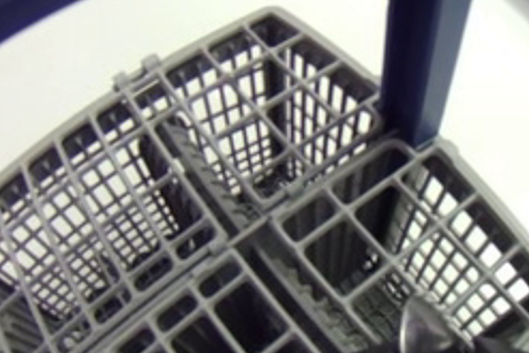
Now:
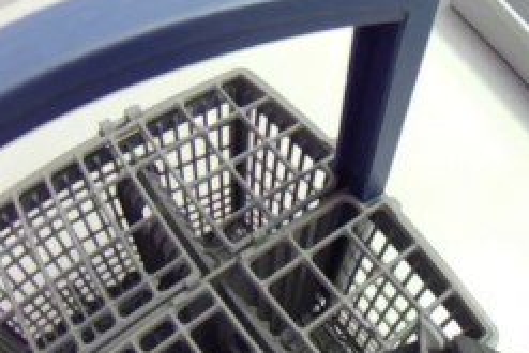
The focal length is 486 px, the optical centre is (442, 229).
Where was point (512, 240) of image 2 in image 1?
out of view
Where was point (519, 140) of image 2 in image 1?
out of view
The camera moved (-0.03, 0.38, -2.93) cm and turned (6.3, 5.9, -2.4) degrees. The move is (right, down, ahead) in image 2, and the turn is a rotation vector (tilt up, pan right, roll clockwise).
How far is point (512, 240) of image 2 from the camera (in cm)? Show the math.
In image 1: out of view, so can't triangulate
Depth ≈ 33.8 cm
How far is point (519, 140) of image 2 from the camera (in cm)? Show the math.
In image 1: out of view, so can't triangulate
Depth ≈ 39.7 cm
